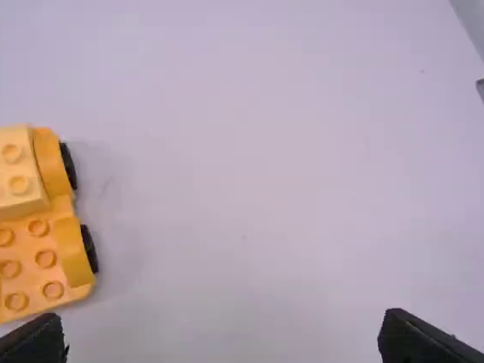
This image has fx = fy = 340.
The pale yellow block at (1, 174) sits 0.12 metres from the gripper's fingertips.
